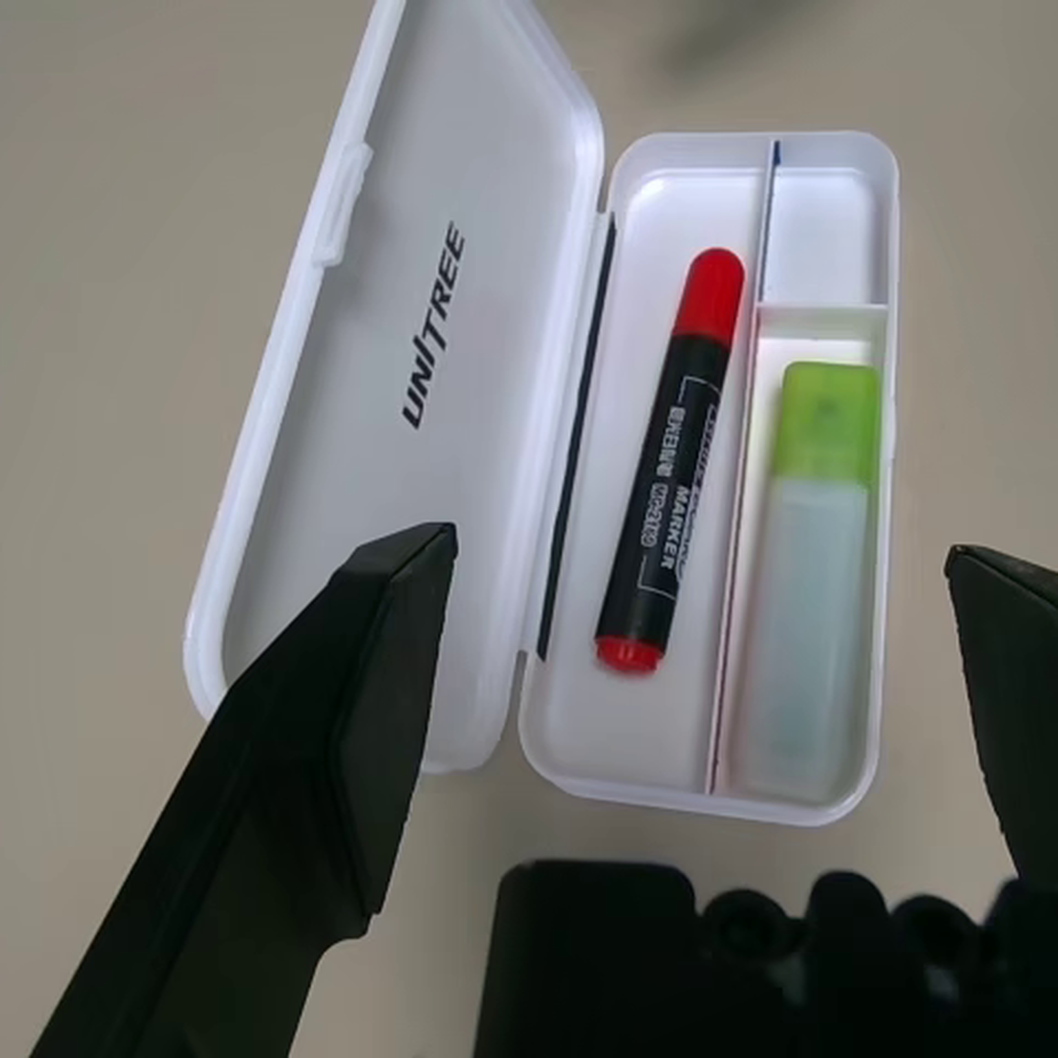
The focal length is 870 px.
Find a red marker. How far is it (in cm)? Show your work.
Position in the image: (649, 567)
Opposite edges: (642, 453), (704, 469)
Size in pixels = √((704 - 642)² + (469 - 453)²) = 64 px
True size ≈ 1.7 cm
Distance = focal length × true size / size in pixels = 870 × 1.7 / 64 = 23.1 cm
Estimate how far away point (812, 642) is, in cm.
21.9
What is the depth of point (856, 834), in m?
0.20
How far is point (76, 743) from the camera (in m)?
0.24
